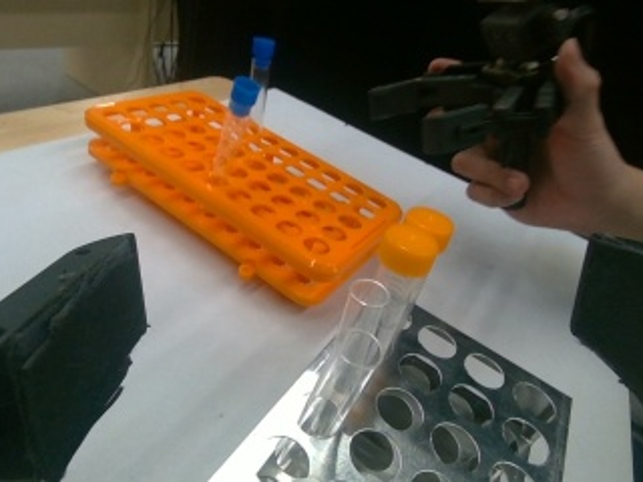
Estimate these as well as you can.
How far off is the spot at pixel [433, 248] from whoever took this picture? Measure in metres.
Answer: The range from the camera to the spot at pixel [433, 248] is 0.164 m.
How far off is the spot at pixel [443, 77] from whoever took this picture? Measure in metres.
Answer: The range from the camera to the spot at pixel [443, 77] is 0.342 m.
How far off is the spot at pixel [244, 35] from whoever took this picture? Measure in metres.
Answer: The range from the camera to the spot at pixel [244, 35] is 1.403 m.
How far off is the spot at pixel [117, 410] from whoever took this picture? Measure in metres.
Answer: The range from the camera to the spot at pixel [117, 410] is 0.212 m.
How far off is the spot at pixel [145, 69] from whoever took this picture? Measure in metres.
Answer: The range from the camera to the spot at pixel [145, 69] is 1.714 m.
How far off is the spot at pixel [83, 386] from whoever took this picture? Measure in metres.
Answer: The range from the camera to the spot at pixel [83, 386] is 0.067 m.
